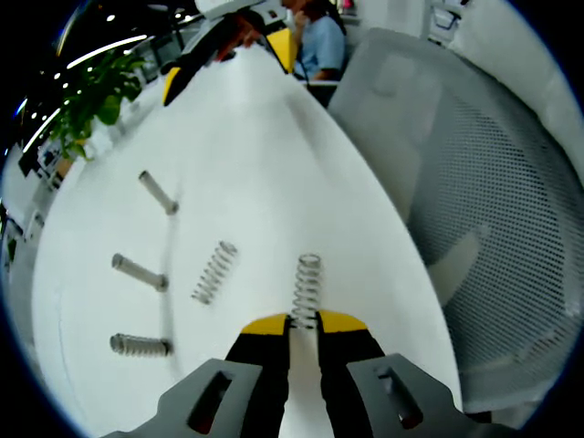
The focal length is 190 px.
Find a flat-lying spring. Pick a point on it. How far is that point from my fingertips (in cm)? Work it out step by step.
Where the fingertips would meet: at (303, 314), depth ≈ 11.6 cm
Flat-lying spring: at (307, 278), depth ≈ 13.4 cm
Ahead = object depth - fingertip depth = 13.4 - 11.6 = 1.8 cm
Right of the fingertips ≈ 0.3 cm
Down from the fingertips ≈ -1.9 cm
Distance = sqrt(ahead^2 + right^2 + down^2) = sqrt(1.8^2 + 0.3^2 + (-1.9)^2) = 2.6 cm
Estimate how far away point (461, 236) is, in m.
0.129
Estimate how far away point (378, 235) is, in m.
0.149
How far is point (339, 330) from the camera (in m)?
0.080
